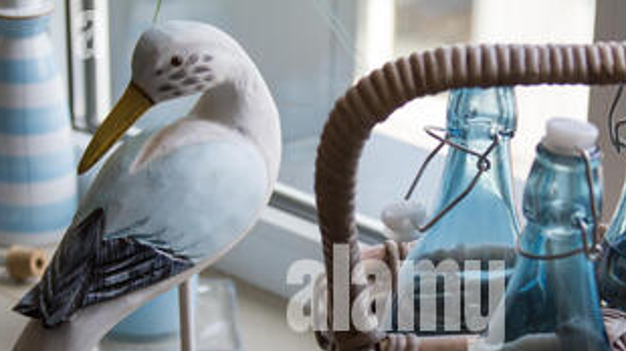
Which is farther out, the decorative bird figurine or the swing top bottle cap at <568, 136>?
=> It would be the decorative bird figurine.
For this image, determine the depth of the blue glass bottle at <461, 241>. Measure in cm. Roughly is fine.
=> Estimated at 104 cm.
